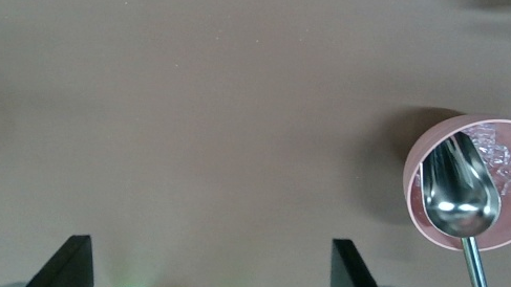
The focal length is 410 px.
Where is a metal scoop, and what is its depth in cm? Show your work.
Location: (462, 198)
Edge pixels: (443, 232), (500, 204)
Apparent size = sqrt((500 - 443)^2 + (232 - 204)^2) = 64 px
True size: about 8.0 cm
Distance = focal length * true size / apparent size = 410 * 8.0 / 64 = 51.2 cm
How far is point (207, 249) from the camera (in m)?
0.68
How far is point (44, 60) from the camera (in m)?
0.57
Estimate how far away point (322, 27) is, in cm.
55.4
